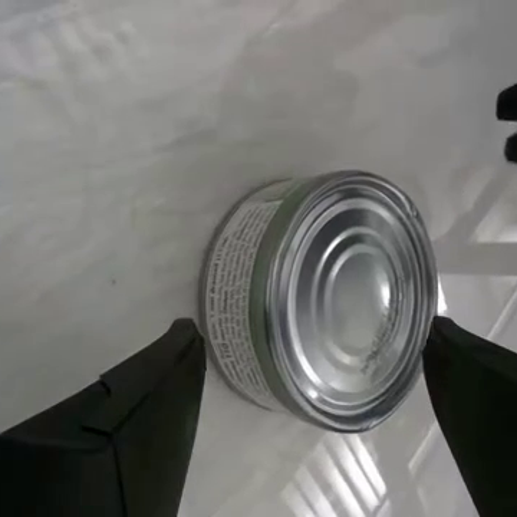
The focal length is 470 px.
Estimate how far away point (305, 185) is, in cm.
13.8
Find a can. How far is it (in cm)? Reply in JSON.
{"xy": [331, 300], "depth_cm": 13.5}
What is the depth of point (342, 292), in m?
0.14
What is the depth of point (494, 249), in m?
0.27
